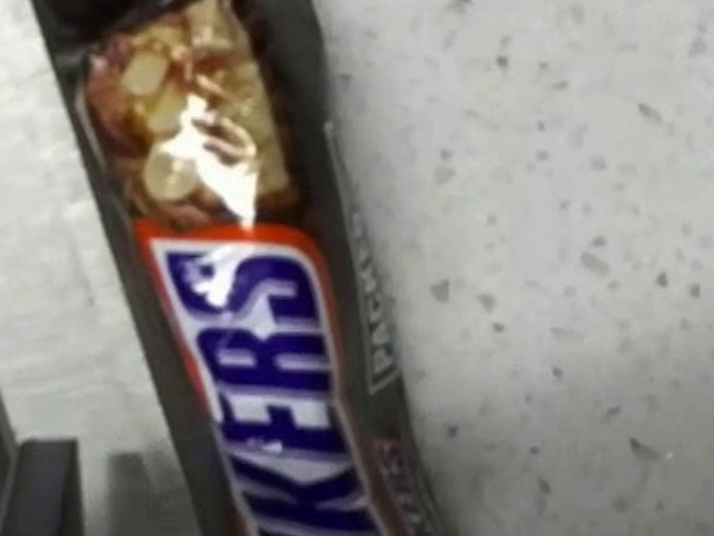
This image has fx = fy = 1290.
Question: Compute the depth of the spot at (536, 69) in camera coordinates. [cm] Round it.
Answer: 19 cm

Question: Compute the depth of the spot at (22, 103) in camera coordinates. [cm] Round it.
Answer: 18 cm

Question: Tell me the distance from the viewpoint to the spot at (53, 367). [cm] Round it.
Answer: 18 cm

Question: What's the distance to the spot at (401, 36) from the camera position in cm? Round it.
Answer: 18 cm

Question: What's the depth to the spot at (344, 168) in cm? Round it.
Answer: 17 cm

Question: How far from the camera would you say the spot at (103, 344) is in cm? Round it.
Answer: 18 cm

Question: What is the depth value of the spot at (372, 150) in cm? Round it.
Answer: 18 cm

